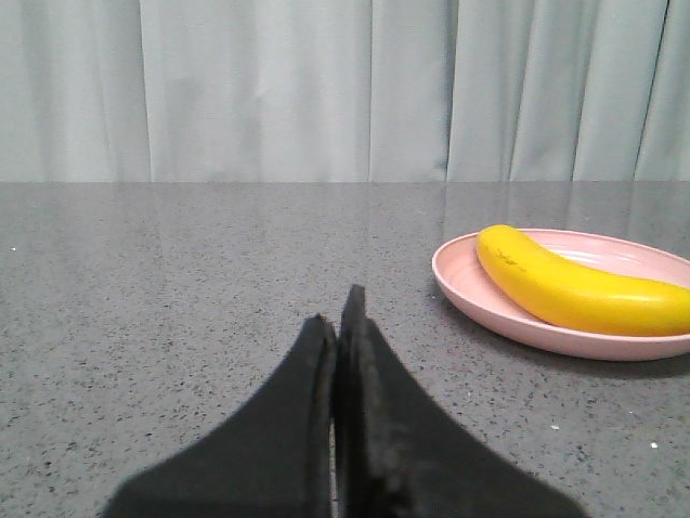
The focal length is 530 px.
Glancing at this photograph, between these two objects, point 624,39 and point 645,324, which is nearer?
point 645,324

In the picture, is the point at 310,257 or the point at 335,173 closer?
the point at 310,257

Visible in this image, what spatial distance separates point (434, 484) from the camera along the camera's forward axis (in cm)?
5.8

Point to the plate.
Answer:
(486, 308)

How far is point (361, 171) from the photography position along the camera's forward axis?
776 mm

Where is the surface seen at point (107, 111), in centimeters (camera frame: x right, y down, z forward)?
(-32.7, -20.4, 73.0)

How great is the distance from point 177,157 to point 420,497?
30.15 inches

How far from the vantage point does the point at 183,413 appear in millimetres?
275

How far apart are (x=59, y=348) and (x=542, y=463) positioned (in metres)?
0.283

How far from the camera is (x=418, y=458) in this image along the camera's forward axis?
0.208 ft

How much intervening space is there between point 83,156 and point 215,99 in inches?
8.11

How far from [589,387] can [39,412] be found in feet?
0.949

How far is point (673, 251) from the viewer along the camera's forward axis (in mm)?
504

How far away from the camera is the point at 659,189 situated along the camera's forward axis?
741mm

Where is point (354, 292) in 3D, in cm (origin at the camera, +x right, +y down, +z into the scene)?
(0.2, 0.8, 12.8)

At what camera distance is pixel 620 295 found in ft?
1.008

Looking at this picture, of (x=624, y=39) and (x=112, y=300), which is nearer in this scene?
(x=112, y=300)

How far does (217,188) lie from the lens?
746 mm
